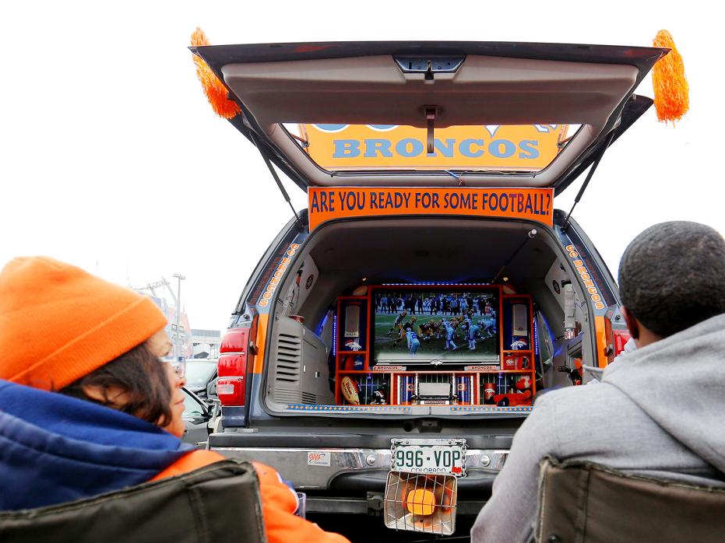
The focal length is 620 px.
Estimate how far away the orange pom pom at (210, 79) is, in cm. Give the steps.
Edges: (191, 32), (230, 120)
True span: about 40.7 cm
Span in pixels = sqrt((230 - 191)^2 + (120 - 32)^2) = 96 px
Depth = focal length * true span / span in pixels = 620 * 40.7 / 96 = 262.9 cm
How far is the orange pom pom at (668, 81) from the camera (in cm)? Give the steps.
Edges: (666, 29), (671, 123)
True span: about 37.8 cm
Span in pixels = sqrt((671 - 666)^2 + (123 - 29)^2) = 94 px
Depth = focal length * true span / span in pixels = 620 * 37.8 / 94 = 249.3 cm
